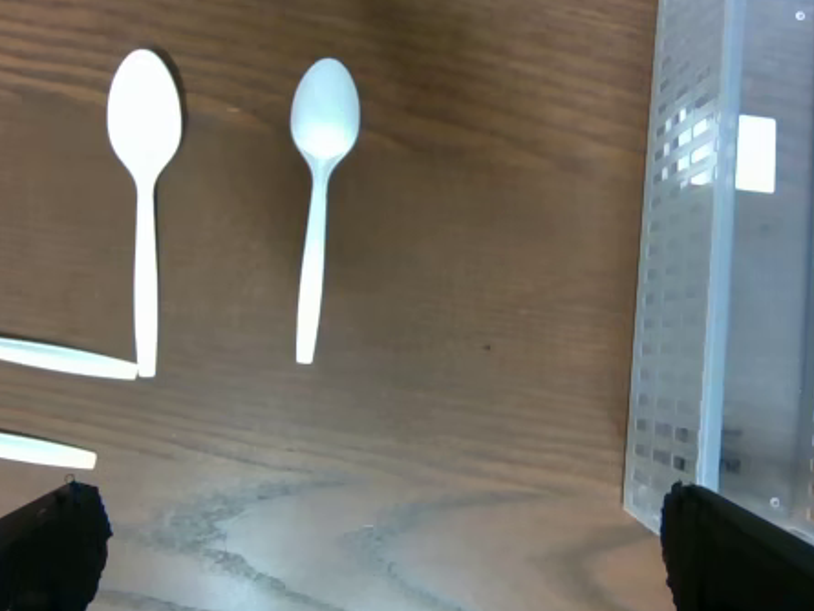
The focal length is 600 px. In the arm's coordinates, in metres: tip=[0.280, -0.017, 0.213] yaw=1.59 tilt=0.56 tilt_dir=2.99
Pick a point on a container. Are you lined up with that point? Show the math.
Container: pixel (794, 388)
Going straight down, the gripper lands at: (331, 407)
Error right in the image ≈ 0.268 m
Error up in the image ≈ 0.011 m
Image right, in the arm's axes = (cos(yaw), sin(yaw)) = (cos(1.59), sin(1.59)) = (-0.019, 1.000)
Image up, in the arm's axes = (-sin(yaw), cos(yaw)) = (-1.000, -0.019)
Move = error right × image right + error up × image up = 0.268 × (-0.019, 1.000) + 0.011 × (-1.000, -0.019) = (-0.016, 0.268) m
Target = tip + move = (0.280, -0.017) + (-0.016, 0.268) = (0.264, 0.251) m
Distance to move = √((-0.016)² + 0.268²) = 0.268 m
Lined up (within 0.02 m)? 0.268 ≥ 0.02, so no
